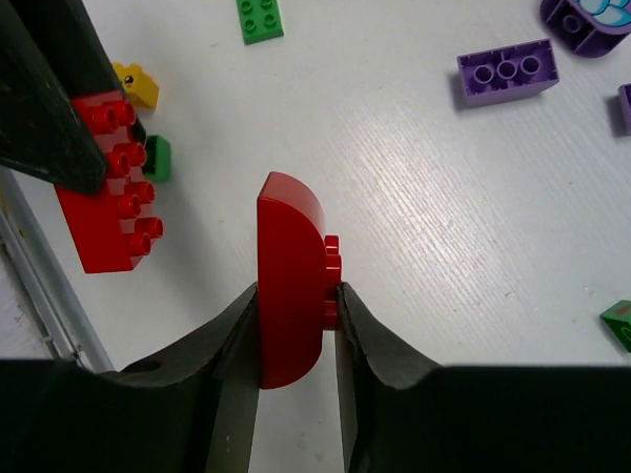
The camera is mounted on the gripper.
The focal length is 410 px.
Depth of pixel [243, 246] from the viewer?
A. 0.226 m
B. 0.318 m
B
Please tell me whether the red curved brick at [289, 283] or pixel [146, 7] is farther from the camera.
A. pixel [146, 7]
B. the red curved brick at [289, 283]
A
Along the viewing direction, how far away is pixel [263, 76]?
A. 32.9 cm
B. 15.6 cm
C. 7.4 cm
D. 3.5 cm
A
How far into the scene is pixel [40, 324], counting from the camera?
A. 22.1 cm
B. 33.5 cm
B
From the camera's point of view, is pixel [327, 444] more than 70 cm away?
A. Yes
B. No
B
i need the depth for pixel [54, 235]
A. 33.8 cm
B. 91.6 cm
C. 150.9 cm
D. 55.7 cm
A
